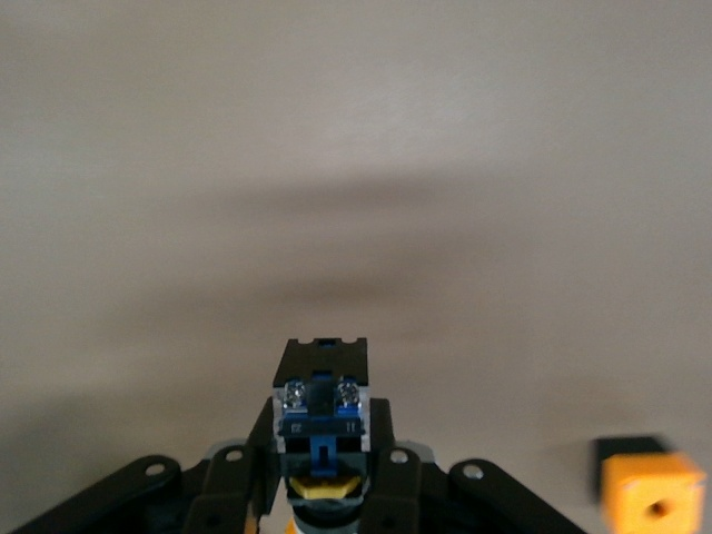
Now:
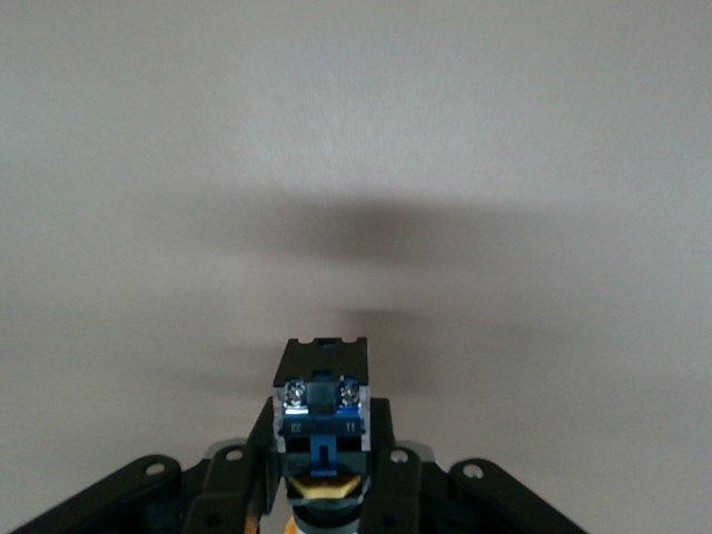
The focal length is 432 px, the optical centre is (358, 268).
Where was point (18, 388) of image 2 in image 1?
[412, 292]
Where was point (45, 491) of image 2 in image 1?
[428, 351]
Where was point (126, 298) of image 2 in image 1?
[476, 226]
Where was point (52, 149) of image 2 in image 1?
[432, 148]
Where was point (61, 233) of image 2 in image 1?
[438, 195]
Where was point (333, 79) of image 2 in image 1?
[593, 80]
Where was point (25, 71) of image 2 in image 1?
[416, 107]
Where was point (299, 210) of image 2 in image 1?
[577, 157]
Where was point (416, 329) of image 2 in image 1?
[647, 213]
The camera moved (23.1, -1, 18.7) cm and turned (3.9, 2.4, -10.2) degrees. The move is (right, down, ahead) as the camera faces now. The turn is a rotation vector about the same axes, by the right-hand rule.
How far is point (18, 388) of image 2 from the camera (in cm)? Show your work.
Match in image 1: (412, 292)
Lens distortion: small
With the camera's turn undone = (412, 292) rotated by (-3.9, -2.4, 10.2) degrees = (386, 329)
Shift in x = 386 - 18 = 368 px
Pixels from centre = 386 - 358 = 28 px
Depth = (focal length × move right - pixels from centre × move ahead) / shift = (432 × 23.1 - 28 × 18.7) / 368 = (9979.2 - 523.6) / 368 = 9455.6 / 368 = 25.7 cm
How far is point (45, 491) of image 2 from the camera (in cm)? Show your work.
Match in image 1: (428, 351)
Lens distortion: small
With the camera's turn undone = (428, 351) rotated by (-3.9, -2.4, 10.2) degrees = (392, 391)
Shift in x = 392 - 45 = 347 px
Pixels from centre = 392 - 358 = 34 px
Depth = (focal length × move right - pixels from centre × move ahead) / shift = (432 × 23.1 - 34 × 18.7) / 347 = (9979.2 - 635.8) / 347 = 9343.4 / 347 = 26.9 cm
